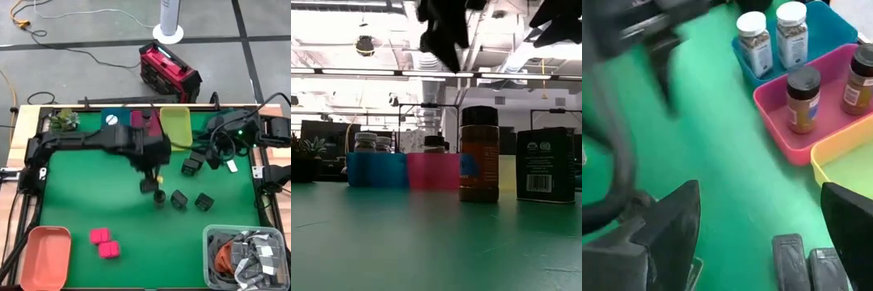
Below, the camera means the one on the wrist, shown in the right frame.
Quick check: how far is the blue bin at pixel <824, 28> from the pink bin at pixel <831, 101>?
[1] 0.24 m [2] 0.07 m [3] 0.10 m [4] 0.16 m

4

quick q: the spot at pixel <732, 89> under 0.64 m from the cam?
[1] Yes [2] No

1

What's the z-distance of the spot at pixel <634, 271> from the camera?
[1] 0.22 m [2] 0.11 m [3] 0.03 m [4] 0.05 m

4

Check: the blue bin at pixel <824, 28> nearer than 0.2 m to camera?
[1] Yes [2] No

2

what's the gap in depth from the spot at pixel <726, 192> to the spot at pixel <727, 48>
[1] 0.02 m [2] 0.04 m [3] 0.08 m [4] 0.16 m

4

